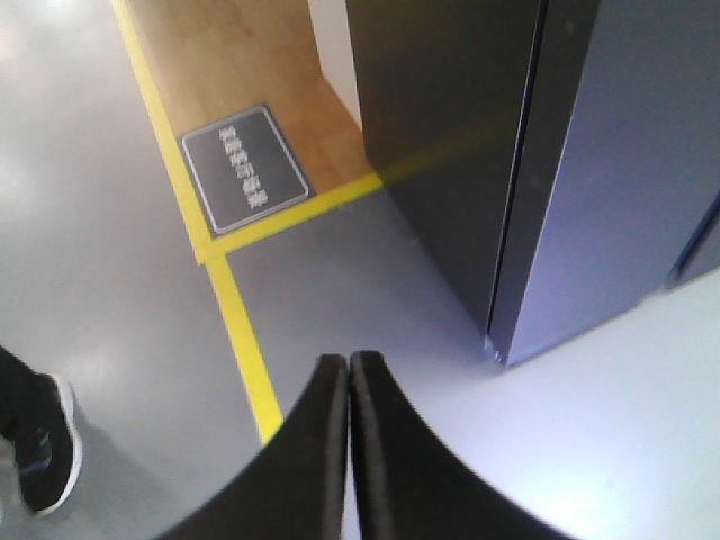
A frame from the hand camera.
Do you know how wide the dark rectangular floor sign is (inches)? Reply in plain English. 11.0 in or so.
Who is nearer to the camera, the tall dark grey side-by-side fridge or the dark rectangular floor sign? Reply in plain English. Should be the tall dark grey side-by-side fridge.
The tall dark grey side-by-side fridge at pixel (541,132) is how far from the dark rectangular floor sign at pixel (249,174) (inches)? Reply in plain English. Roughly 40.3 in in a straight line.
